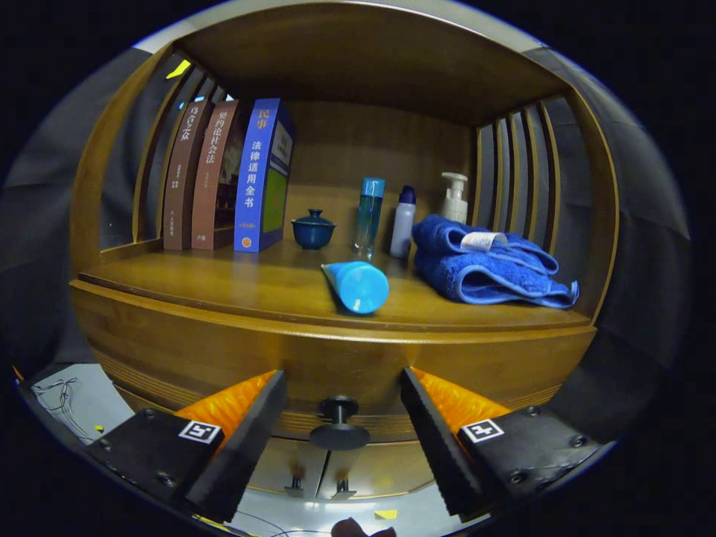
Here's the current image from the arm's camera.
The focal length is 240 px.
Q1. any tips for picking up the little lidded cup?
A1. grip the body gently, keep it upright

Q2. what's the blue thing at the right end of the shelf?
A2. a folded towel

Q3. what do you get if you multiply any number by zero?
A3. You always get zero.

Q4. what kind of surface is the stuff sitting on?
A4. a wooden cabinet shelf

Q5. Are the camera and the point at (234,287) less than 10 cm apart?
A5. No

